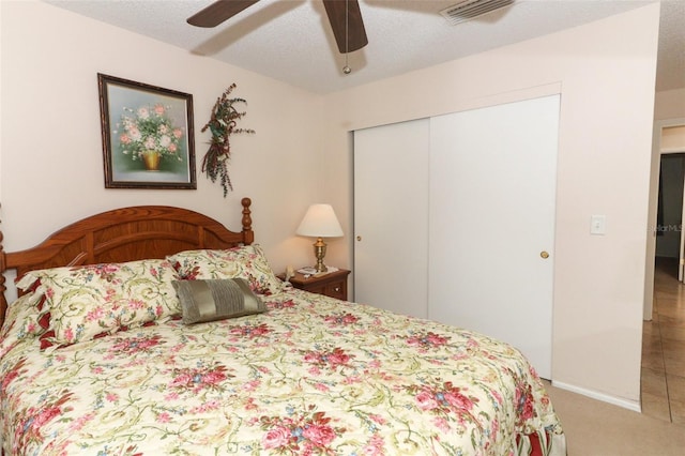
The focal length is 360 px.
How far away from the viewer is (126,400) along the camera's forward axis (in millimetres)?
1138

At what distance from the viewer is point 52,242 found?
1.94 metres

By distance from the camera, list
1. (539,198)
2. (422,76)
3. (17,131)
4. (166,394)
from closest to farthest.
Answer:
1. (166,394)
2. (17,131)
3. (539,198)
4. (422,76)

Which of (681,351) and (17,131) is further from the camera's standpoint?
(681,351)

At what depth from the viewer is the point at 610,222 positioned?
219 cm

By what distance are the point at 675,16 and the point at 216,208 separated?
3.18m

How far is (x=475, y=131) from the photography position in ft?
8.84

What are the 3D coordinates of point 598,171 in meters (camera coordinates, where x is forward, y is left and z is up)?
(2.22, -1.56, 0.34)

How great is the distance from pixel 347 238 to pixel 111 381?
97.7 inches

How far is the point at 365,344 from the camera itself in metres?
1.59

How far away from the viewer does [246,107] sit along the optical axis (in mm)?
2945

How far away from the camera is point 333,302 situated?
7.42 feet

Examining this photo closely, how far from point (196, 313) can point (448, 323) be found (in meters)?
1.95

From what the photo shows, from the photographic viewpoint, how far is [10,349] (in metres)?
1.56

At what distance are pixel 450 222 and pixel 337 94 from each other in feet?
5.38

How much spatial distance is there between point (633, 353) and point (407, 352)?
1636mm

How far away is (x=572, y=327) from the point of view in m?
2.37

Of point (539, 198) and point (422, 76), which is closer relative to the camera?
point (539, 198)

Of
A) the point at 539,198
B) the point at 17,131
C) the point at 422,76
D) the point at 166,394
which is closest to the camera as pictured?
the point at 166,394

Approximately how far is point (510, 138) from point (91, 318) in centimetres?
268

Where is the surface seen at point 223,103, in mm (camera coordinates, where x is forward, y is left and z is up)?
(2744, 899, 940)

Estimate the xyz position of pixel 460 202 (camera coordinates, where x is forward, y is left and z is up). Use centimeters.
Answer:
(280, -91, 19)

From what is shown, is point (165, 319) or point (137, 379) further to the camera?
point (165, 319)
